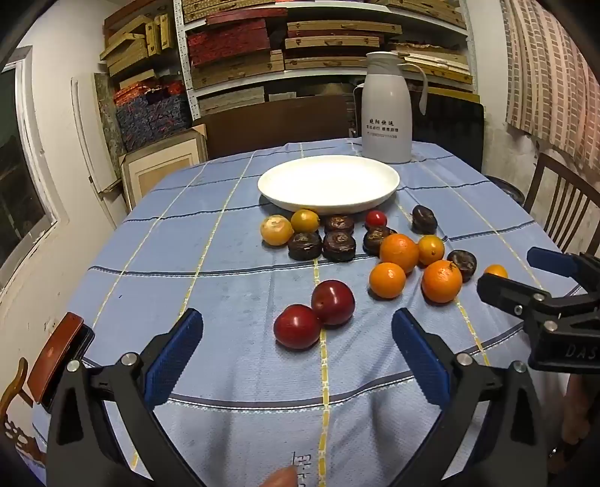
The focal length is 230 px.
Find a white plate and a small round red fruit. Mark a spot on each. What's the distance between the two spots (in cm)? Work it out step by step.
White plate: pixel (326, 185), depth ~ 43.1 cm
Small round red fruit: pixel (332, 301), depth ~ 19.0 cm
Difference across the image ~ 16.7 cm
Depth difference = 43.1 - 19.0 = 24.1 cm
Total distance = sqrt(difference across the image**2 + depth difference**2) = sqrt(16.7**2 + 24.1**2) = 29.3 cm
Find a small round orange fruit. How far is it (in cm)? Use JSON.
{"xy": [442, 278], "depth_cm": 19.0}
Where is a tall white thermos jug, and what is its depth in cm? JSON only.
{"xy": [386, 110], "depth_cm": 44.8}
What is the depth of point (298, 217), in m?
0.303
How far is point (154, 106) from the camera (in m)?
1.063
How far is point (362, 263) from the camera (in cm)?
26.7
